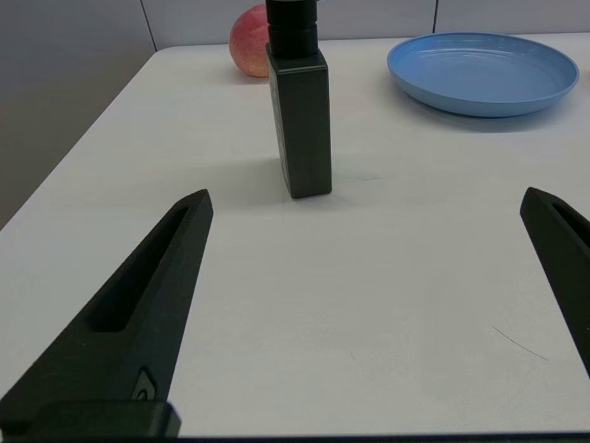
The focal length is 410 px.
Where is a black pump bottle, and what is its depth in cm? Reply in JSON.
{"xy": [299, 97], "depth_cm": 26.5}
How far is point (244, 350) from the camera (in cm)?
22.2
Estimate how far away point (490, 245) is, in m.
0.28
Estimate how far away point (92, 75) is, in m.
0.62
